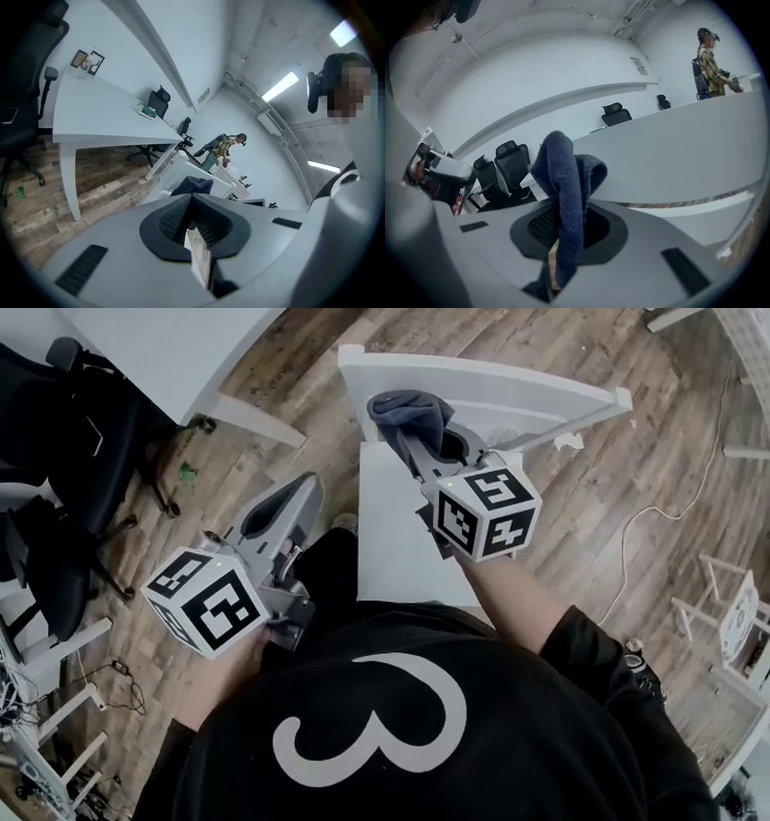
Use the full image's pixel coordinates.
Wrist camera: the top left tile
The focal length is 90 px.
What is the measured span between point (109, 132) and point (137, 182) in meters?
0.960

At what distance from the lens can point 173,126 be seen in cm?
268.6

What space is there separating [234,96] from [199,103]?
1480mm

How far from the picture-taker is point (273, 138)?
2.732 meters

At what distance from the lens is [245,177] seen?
187.1 cm

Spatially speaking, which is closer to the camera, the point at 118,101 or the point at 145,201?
the point at 145,201

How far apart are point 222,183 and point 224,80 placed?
3.548 metres

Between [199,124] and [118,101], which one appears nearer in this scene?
[118,101]

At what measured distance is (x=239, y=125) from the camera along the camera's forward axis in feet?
9.714

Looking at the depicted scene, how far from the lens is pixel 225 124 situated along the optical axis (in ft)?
10.015

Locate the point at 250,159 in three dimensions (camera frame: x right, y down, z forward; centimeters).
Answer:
(218.3, 29.4, 295.0)

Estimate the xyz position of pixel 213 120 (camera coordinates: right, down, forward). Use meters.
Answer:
(0.794, -1.122, 3.125)

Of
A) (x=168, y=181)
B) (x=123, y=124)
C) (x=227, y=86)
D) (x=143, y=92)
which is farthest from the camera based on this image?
(x=227, y=86)

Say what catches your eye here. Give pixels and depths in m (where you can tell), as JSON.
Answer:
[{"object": "cloth", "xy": [192, 185]}, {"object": "person", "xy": [225, 147]}, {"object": "chair", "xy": [175, 178], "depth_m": 0.236}]

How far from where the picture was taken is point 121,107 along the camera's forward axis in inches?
16.35

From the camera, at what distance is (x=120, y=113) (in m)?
0.360

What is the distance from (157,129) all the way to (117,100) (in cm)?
34.3

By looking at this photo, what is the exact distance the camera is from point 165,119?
6.919 ft
